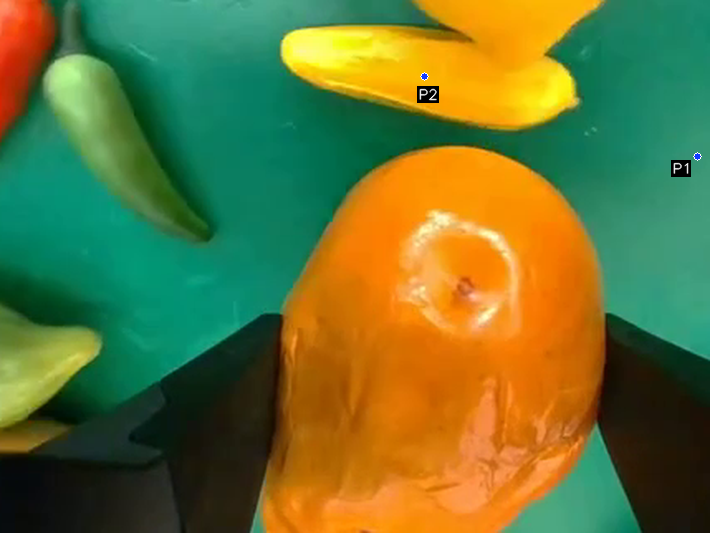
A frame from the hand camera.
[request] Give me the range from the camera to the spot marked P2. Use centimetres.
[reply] 11.7 cm
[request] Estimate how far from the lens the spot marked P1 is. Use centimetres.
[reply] 12.4 cm
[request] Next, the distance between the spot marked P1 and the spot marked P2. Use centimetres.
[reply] 7.0 cm
